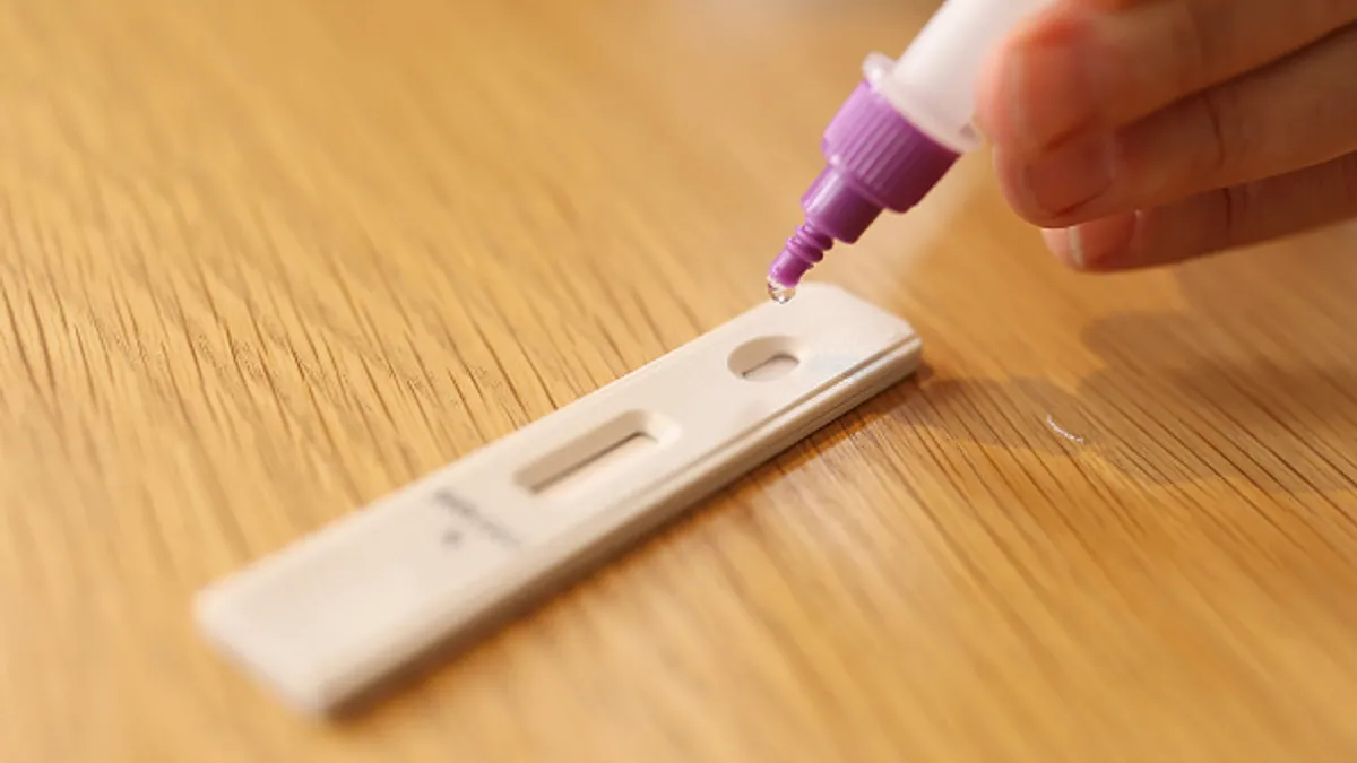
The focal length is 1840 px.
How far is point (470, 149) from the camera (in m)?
0.208
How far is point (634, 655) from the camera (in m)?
0.139
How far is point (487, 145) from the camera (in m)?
0.210
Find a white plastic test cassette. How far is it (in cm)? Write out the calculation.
Location: (549, 495)
Edge pixels: (239, 659), (901, 322)
Size in pixels = √((901 - 239)² + (659 - 322)²) = 743 px
Real size ≈ 6.0 cm
Distance from the camera = focal length × real size / size in pixels = 1840 × 6.0 / 743 = 14.9 cm
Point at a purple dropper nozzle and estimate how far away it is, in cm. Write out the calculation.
Location: (857, 181)
Edge pixels: (771, 292), (907, 121)
Size in pixels = √((907 - 771)² + (292 - 121)²) = 218 px
Real size ≈ 1.9 cm
Distance from the camera = focal length × real size / size in pixels = 1840 × 1.9 / 218 = 16.0 cm
